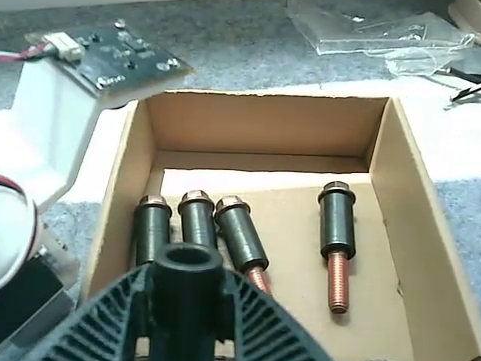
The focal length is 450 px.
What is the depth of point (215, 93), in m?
0.262
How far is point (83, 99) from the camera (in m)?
0.137
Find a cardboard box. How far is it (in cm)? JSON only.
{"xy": [410, 341], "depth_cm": 21.6}
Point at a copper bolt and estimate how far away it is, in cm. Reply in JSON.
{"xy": [336, 261], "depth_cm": 23.0}
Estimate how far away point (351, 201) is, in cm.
25.1
